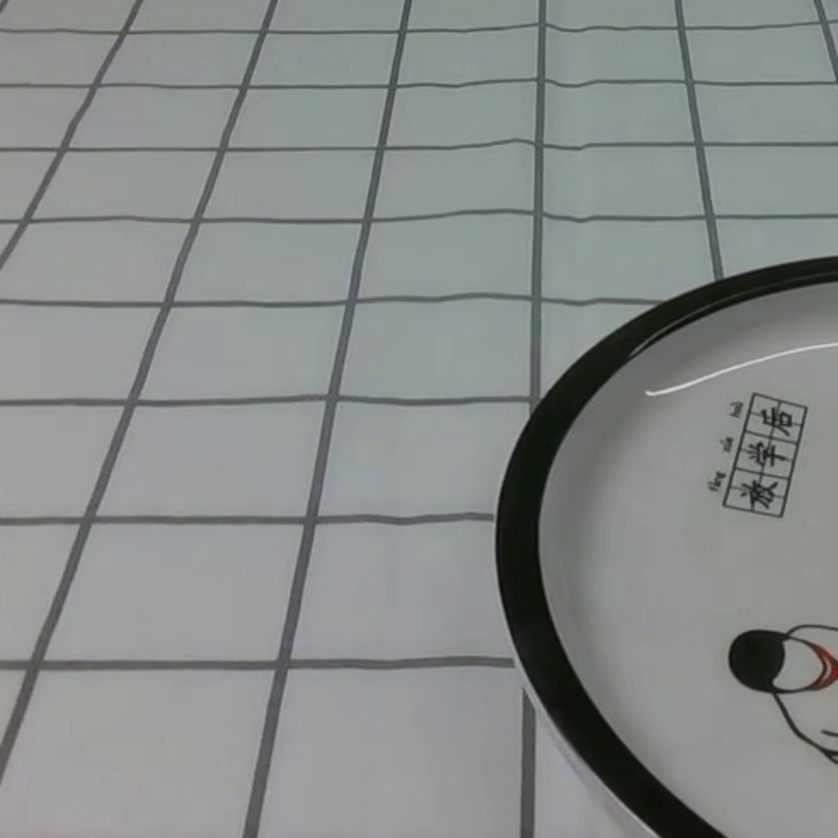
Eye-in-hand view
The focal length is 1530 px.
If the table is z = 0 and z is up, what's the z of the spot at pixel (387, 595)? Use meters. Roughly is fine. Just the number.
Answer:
0.00
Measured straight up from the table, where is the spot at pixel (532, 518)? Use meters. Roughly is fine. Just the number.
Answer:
0.02
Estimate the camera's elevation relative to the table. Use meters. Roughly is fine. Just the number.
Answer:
0.22
